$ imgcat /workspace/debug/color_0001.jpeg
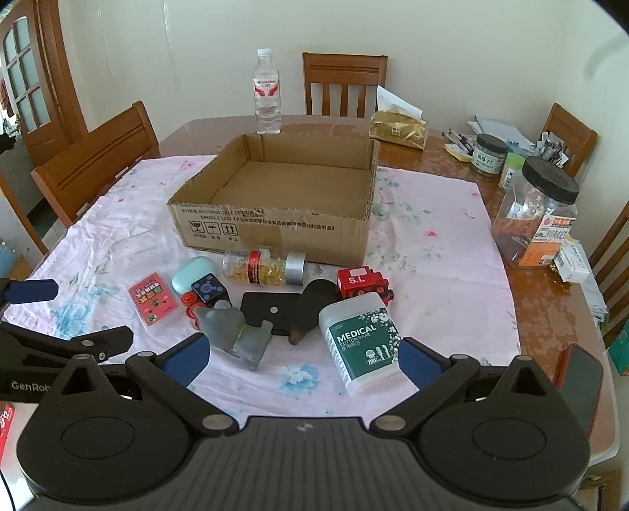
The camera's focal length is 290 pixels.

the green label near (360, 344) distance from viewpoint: 0.24 m
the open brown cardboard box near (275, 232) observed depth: 0.33 m
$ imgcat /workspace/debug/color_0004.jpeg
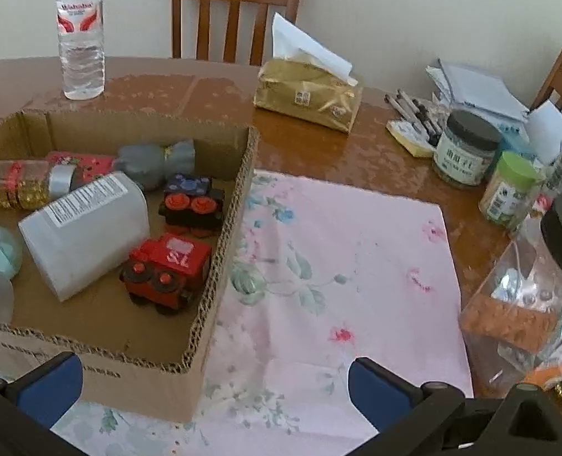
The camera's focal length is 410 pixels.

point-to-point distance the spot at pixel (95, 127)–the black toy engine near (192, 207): 0.15 m
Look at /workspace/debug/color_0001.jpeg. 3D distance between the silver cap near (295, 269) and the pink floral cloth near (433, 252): 0.19 m
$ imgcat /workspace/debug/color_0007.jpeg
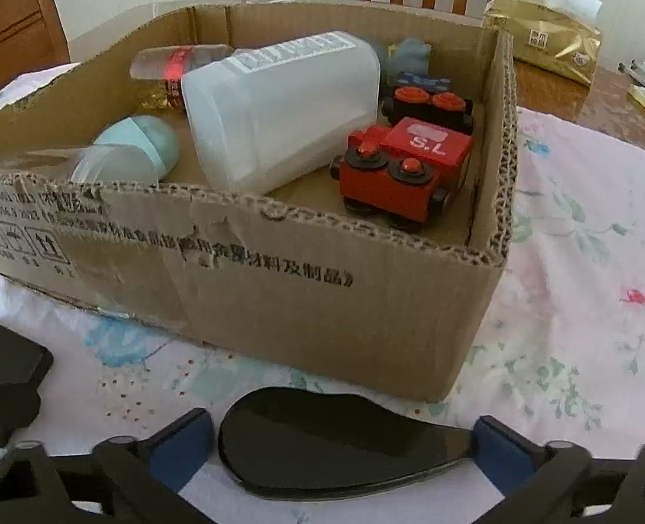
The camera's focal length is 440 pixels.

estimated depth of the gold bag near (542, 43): 0.38 m
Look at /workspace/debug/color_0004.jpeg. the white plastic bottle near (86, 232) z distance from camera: 0.24 m
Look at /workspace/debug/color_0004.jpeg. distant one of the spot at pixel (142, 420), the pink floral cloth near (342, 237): The pink floral cloth near (342, 237)
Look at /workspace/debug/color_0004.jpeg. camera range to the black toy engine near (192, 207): 0.31 m
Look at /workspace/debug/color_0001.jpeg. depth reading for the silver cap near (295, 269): 0.31 m
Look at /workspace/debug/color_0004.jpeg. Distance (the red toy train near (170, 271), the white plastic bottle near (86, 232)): 0.06 m
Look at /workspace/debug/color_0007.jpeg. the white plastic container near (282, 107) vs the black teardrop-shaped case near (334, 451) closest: The black teardrop-shaped case
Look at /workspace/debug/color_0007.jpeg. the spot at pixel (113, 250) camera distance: 0.14 m
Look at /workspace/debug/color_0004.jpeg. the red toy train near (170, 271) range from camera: 0.26 m
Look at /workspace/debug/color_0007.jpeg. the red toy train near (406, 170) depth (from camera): 0.17 m
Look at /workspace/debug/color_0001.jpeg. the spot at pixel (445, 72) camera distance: 1.02 m
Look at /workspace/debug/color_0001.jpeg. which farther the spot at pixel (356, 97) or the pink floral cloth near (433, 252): The spot at pixel (356, 97)
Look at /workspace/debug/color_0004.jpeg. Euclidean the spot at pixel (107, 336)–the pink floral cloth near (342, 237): 0.22 m
